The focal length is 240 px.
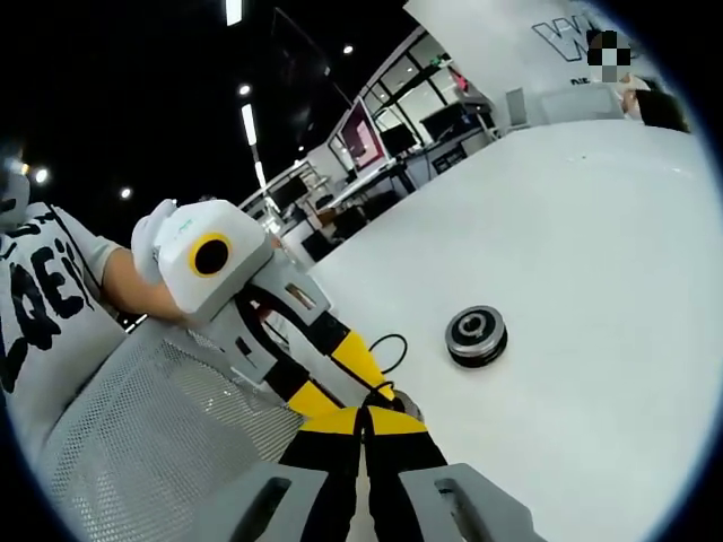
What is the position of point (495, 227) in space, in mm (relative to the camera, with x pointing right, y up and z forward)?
(162, 75, 256)

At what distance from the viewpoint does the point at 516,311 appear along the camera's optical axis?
15.2 centimetres

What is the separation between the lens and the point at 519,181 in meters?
0.32

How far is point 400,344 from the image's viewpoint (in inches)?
7.90

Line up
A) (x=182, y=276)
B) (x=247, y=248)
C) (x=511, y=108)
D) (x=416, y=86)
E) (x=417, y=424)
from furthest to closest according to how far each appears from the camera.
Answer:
1. (x=416, y=86)
2. (x=511, y=108)
3. (x=247, y=248)
4. (x=182, y=276)
5. (x=417, y=424)

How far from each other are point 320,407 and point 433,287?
16.5cm

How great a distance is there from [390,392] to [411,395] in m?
0.03

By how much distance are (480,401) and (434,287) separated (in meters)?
0.14

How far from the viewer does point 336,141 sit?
4.17 m

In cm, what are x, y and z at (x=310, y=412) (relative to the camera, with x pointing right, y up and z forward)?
(-3.1, -7.3, 12.3)

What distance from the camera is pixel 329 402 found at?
0.413 ft

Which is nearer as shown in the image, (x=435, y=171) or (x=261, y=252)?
(x=261, y=252)

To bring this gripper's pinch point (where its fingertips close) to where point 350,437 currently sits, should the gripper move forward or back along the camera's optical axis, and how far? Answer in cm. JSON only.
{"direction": "back", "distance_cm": 5.2}

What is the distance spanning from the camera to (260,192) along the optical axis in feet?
13.69

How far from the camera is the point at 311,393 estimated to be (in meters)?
0.13

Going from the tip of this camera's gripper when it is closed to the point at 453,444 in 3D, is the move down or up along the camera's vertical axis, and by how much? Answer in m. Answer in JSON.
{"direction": "down", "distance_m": 0.026}

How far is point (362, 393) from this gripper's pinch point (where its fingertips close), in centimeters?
5.9

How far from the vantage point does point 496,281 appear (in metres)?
0.19

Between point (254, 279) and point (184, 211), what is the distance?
7.1 cm

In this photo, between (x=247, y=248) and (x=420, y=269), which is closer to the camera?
(x=247, y=248)

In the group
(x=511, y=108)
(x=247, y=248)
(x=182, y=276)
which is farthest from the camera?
(x=511, y=108)

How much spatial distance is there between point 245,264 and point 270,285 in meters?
0.02

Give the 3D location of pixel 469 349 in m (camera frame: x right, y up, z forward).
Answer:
(0.065, -0.038, 0.134)

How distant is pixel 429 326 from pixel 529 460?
137mm

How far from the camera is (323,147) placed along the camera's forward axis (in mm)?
4198

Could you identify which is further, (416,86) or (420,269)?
(416,86)

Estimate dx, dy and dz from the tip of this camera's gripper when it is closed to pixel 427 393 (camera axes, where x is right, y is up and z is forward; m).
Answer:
(0.039, -0.009, 0.021)
